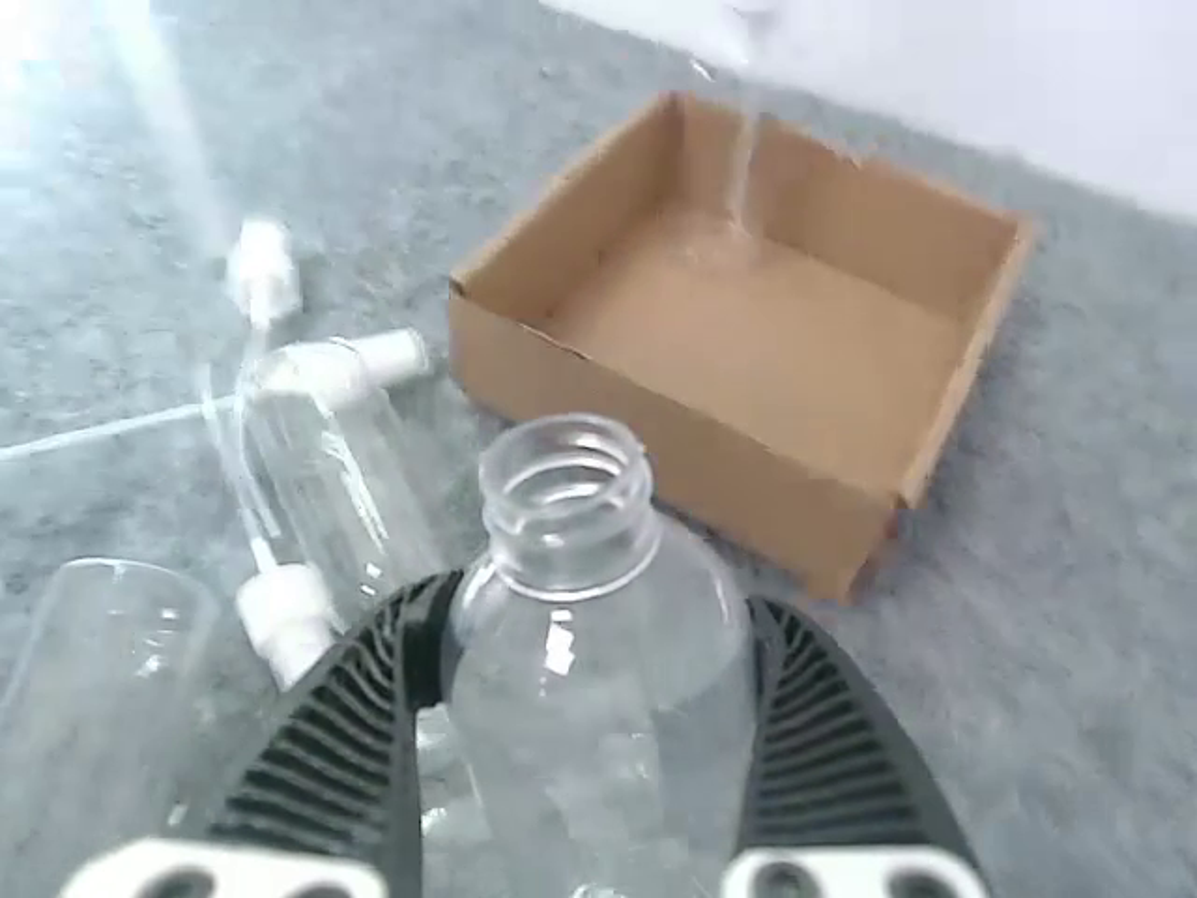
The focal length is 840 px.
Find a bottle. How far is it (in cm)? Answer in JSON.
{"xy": [601, 687], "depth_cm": 11.0}
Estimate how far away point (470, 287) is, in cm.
31.4
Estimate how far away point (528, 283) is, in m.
0.354
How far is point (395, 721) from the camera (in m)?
0.099
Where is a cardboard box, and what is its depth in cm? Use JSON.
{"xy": [792, 375], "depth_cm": 36.8}
